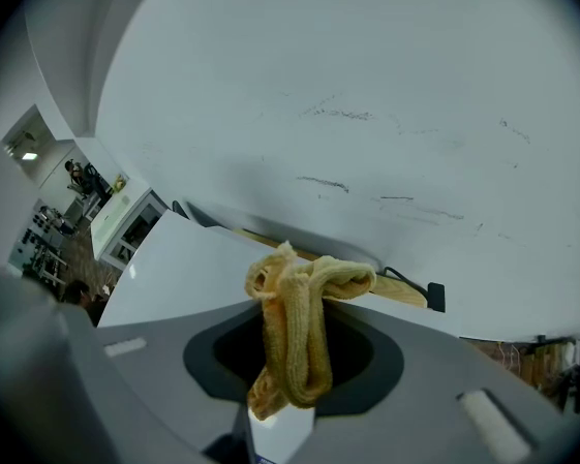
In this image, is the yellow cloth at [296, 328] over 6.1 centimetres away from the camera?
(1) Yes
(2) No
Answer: (1)
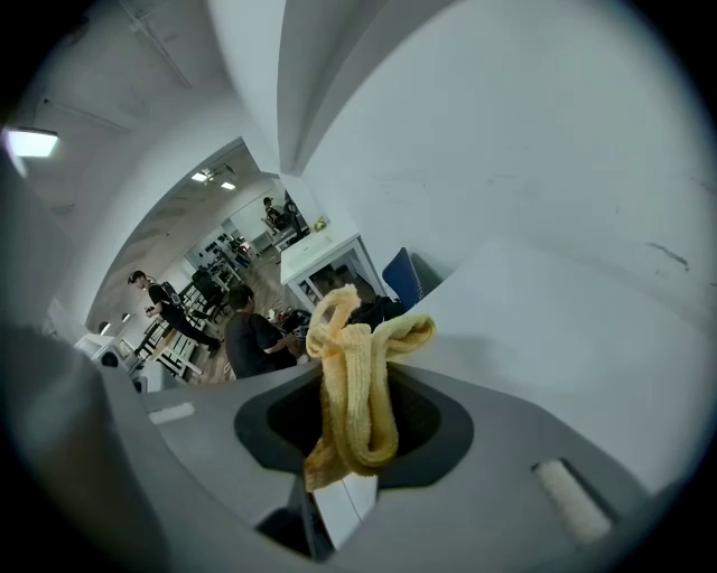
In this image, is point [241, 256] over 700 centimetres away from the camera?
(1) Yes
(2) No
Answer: (2)
